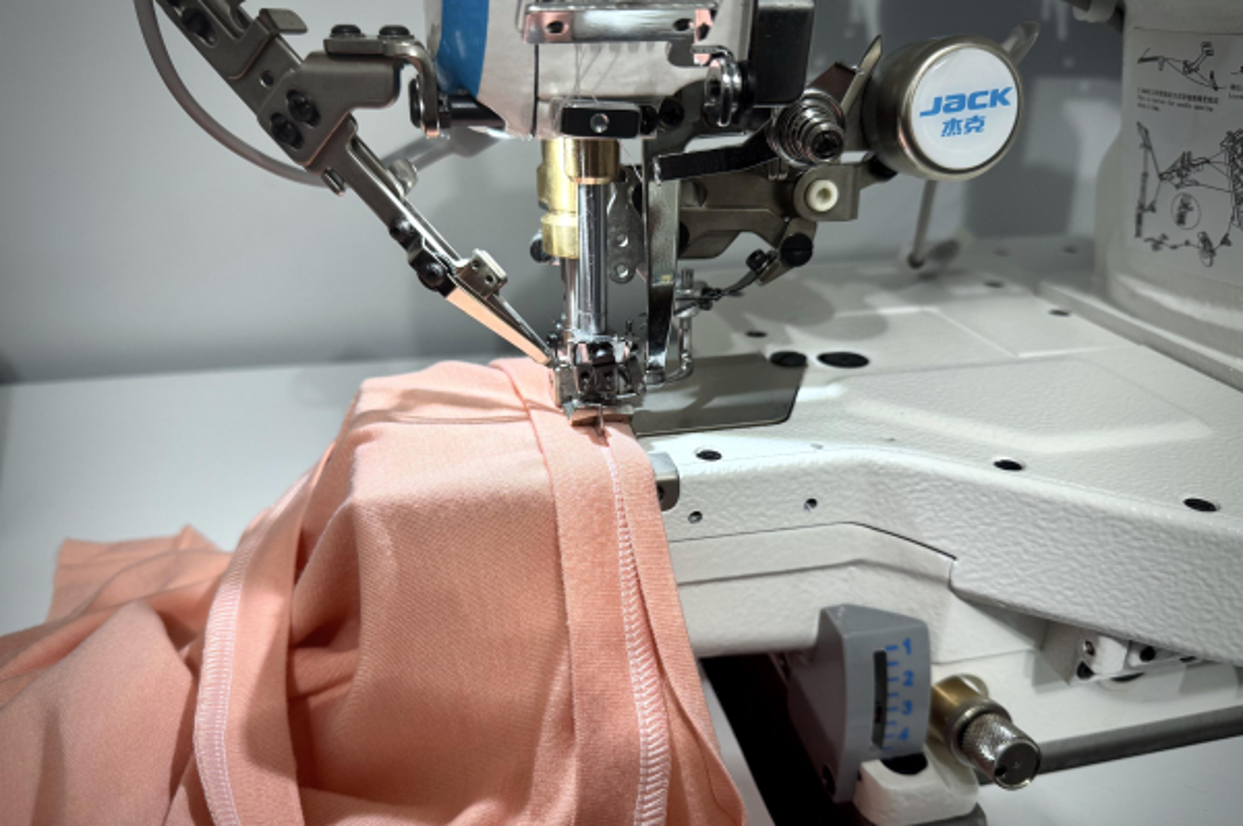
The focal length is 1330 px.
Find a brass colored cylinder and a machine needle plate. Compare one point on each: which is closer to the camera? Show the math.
Brass colored cylinder: at (558, 201), depth ≈ 38.5 cm
Machine needle plate: at (721, 398), depth ≈ 42.7 cm
Depths: 38.5 < 42.7
Closer to the camera: brass colored cylinder
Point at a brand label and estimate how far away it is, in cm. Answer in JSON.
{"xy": [964, 108], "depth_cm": 40.3}
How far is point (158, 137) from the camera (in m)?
0.57
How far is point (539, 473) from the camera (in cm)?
37.4
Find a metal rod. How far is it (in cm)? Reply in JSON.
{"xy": [591, 259], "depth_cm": 38.3}
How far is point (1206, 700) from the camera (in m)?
0.44
